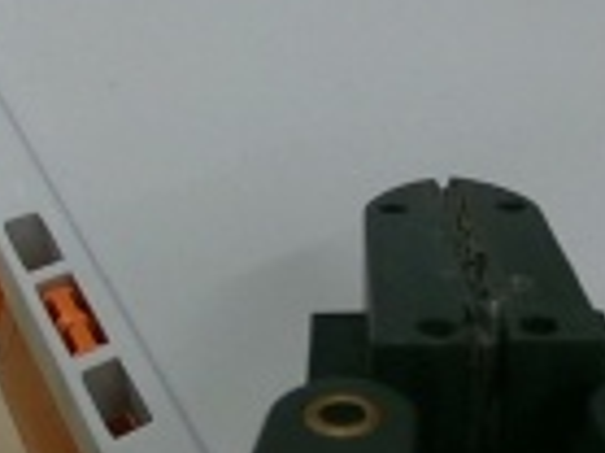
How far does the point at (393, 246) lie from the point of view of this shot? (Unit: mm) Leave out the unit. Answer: 90
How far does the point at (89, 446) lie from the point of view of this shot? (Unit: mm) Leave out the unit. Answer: 100
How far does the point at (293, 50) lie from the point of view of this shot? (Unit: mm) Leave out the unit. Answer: 152
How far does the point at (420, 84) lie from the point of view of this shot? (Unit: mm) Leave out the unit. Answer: 146
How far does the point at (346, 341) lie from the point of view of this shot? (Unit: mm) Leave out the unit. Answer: 85
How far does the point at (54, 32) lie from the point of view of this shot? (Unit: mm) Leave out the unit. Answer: 154
